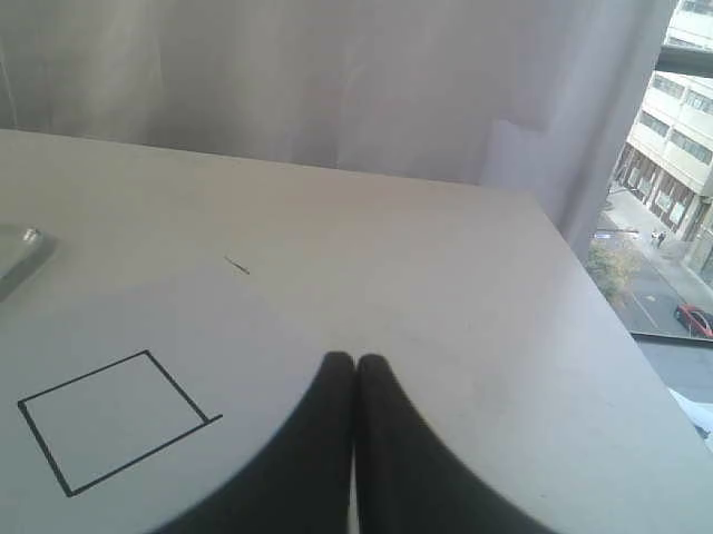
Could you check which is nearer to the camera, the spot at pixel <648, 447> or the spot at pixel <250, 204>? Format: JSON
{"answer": "spot at pixel <648, 447>"}
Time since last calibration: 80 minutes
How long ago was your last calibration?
80 minutes ago
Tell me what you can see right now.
I see a pale tabletop with a dark square outline on it, a translucent curtain behind it, my dark gripper at the bottom, and a street with buildings outside on the right.
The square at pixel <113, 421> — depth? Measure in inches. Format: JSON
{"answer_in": 12.7}
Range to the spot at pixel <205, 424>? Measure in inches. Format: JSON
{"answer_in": 12.8}
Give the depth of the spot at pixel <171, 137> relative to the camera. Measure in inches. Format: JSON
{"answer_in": 28.7}
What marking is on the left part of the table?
There is a dark four-sided outline, with one line running slightly past a corner.
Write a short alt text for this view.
A nearly empty pale table with a taped or drawn square, beside a window overlooking a street.
